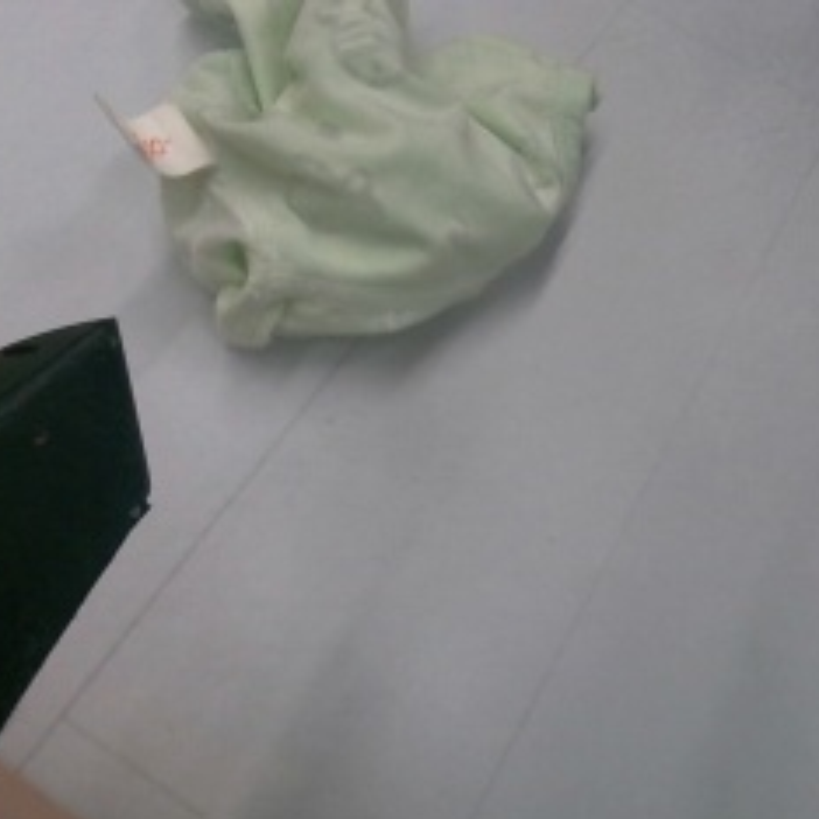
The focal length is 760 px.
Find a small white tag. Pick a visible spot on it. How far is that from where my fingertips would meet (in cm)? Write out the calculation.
Where the fingertips would meet: pixel (499, 387), depth ≈ 10.8 cm
Small white tag: pixel (155, 138), depth ≈ 19.1 cm
Ahead = object depth − fingertip depth = 19.1 − 10.8 = 8.3 cm
Right of the fingertips ≈ -8.3 cm
Down from the fingertips ≈ -6.7 cm
Distance = √(ahead² + right² + down²) = √(8.3² + (-8.3)² + (-6.7)²) = 13.5 cm
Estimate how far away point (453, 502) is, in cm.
20.3
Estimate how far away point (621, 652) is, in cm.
19.3
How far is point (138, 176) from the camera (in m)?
0.234
